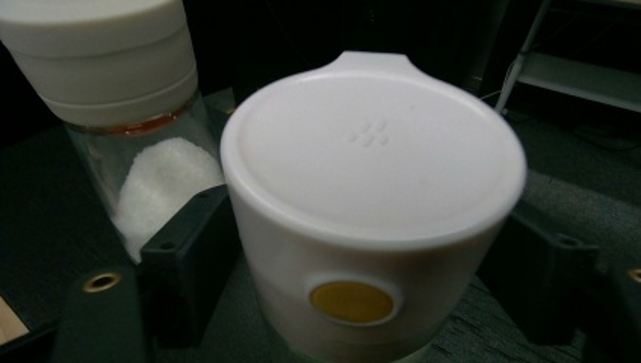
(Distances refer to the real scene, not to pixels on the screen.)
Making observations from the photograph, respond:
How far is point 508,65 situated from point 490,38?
1.023 ft

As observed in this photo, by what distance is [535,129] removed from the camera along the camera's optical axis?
71.72 inches

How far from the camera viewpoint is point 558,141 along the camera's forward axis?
1.740m

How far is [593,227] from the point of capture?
1.325 meters

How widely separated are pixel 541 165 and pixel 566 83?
40.8 centimetres

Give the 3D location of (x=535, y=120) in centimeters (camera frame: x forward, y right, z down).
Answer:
(188.9, 125.0, -35.3)

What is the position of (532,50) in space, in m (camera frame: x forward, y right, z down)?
(1.812, 1.183, -0.726)

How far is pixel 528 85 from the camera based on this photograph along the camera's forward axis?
2.027 metres

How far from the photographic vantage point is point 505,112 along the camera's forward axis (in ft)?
6.353

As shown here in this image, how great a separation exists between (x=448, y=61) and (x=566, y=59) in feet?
2.242

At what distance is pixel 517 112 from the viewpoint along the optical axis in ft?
6.366

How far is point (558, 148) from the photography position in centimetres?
169.7

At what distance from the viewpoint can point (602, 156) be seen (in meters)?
1.657

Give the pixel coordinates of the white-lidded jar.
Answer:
(371, 204)

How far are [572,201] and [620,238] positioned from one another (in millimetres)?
208
